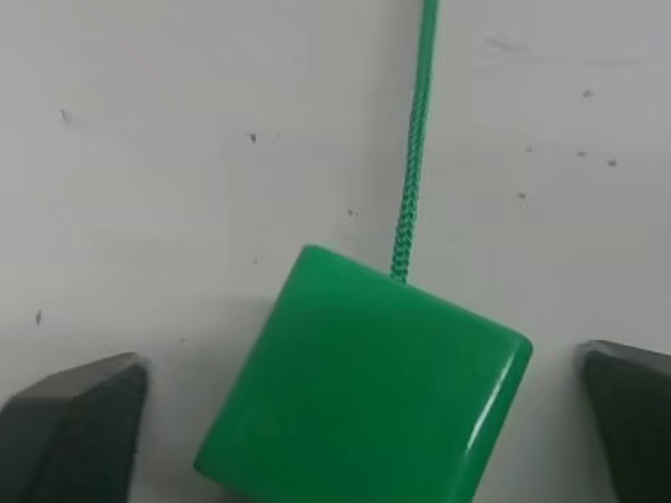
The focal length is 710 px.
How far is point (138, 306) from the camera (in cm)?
10.5
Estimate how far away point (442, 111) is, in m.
0.110
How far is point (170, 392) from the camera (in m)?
0.101
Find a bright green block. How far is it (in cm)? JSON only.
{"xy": [360, 421], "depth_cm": 7.9}
